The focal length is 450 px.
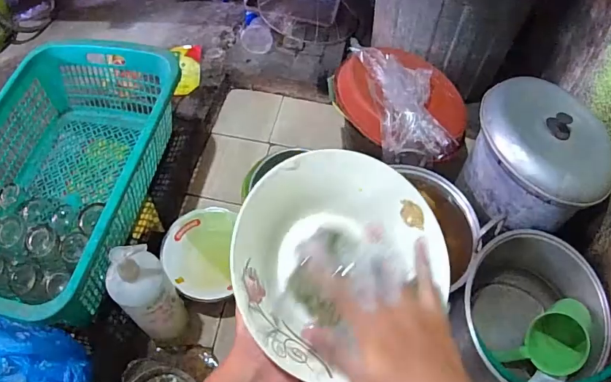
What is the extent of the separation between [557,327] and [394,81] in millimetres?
633

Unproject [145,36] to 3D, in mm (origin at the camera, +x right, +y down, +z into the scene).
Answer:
(-483, -490, 1276)

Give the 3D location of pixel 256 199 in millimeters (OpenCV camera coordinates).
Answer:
(-38, 7, 354)

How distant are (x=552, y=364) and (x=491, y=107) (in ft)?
1.747

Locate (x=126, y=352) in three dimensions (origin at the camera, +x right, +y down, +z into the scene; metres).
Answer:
(-0.370, 0.325, 0.830)

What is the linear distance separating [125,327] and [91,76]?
611 mm

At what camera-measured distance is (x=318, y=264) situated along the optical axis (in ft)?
1.201

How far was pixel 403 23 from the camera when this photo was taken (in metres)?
1.116

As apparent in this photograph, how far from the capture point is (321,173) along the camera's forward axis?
0.389 meters

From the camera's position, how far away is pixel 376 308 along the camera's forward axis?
0.349 m

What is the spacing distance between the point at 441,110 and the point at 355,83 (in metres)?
0.226

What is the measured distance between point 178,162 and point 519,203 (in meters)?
0.751

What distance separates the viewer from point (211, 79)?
48.66 inches

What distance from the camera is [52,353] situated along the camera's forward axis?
2.310 feet

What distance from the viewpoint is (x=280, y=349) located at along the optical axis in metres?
0.326

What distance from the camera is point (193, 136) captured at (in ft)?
3.619

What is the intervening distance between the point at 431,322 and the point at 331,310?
8.2 cm

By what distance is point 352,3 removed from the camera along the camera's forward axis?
4.877ft
